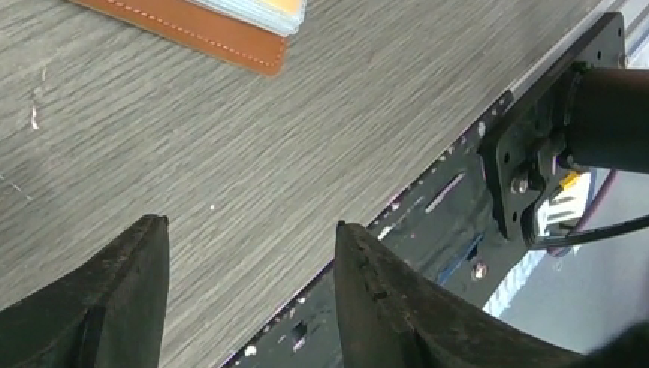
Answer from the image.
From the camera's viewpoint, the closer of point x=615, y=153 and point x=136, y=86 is point x=136, y=86.
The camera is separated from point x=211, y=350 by twenty-three centimetres.
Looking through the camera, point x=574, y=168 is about forty-three centimetres away.
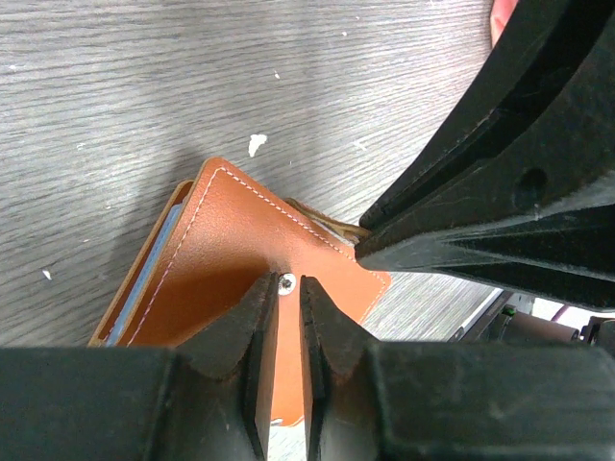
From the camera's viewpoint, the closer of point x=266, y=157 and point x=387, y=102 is point x=266, y=157.
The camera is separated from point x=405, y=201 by thirteen centimetres.
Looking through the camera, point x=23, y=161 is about ten centimetres away.
